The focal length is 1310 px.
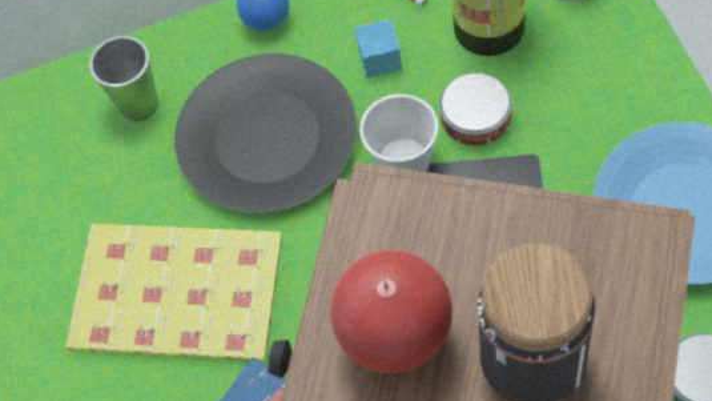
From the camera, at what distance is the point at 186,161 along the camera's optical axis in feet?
5.125

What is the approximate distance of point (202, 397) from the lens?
4.714 ft

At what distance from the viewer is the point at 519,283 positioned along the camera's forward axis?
28.74 inches

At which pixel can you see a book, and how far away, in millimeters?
(176,292), 1486 millimeters

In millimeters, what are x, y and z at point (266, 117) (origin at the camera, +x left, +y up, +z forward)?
(109, 100, 1594)

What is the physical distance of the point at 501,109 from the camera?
5.019 ft

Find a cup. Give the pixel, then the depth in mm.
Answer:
(123, 67), 1598 mm

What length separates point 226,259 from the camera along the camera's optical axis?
59.05 inches

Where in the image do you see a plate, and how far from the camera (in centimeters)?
(265, 132), 158.4 centimeters

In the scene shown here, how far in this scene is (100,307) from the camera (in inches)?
58.55

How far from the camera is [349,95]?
5.185 ft

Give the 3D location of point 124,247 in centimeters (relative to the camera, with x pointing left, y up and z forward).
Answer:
(27.0, -5.4, 152.0)

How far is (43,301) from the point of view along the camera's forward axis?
59.52 inches
